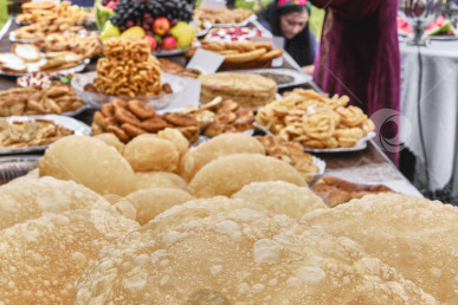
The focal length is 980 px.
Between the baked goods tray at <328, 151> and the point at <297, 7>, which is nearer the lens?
baked goods tray at <328, 151>

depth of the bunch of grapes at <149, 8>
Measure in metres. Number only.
4.07

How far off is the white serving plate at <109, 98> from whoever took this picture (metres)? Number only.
3.26

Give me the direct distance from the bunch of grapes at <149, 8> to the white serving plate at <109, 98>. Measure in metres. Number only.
0.92

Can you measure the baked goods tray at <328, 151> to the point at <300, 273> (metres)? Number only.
1.36

